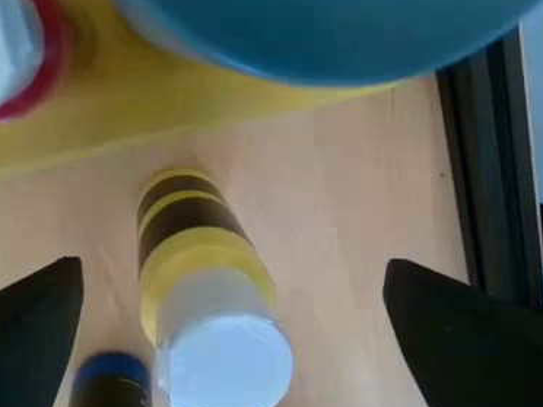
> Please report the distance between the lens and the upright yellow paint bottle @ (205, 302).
3.7 inches
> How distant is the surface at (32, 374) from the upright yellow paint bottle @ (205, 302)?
1.3 inches
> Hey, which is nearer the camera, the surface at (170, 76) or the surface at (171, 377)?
the surface at (171, 377)
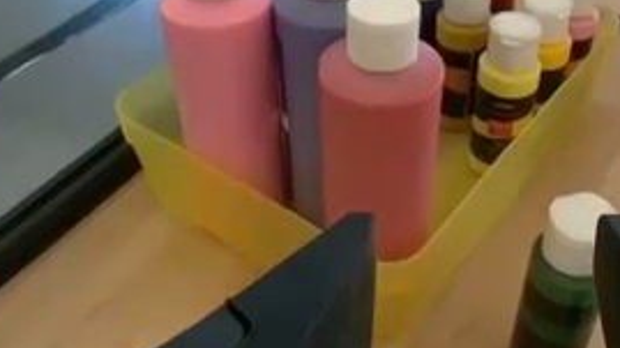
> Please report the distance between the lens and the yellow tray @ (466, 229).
14.3 inches
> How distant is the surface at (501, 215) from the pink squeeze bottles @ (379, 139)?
6.0 inches
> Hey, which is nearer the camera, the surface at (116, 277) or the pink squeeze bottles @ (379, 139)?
the pink squeeze bottles @ (379, 139)
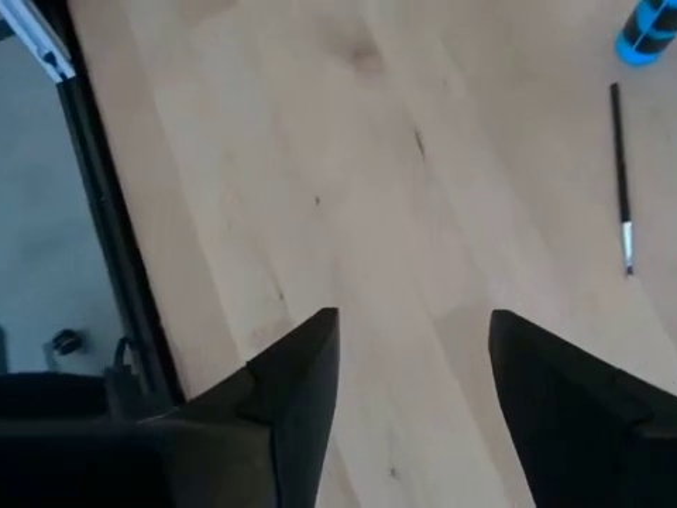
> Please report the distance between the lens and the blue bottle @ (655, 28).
11.0 inches
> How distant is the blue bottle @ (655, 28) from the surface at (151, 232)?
15.3 inches
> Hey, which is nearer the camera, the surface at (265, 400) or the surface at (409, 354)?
the surface at (265, 400)
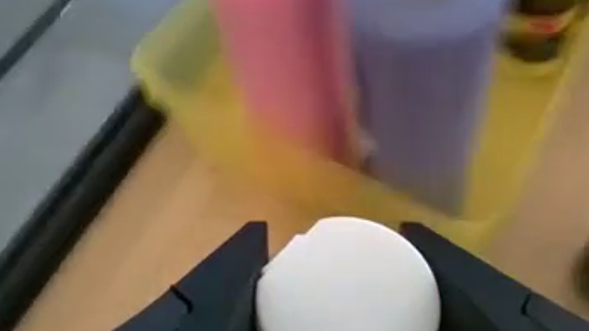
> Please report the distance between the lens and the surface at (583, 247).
9.8 inches
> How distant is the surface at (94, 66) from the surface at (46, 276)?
56.4 inches
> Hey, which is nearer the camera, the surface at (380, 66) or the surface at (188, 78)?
the surface at (380, 66)
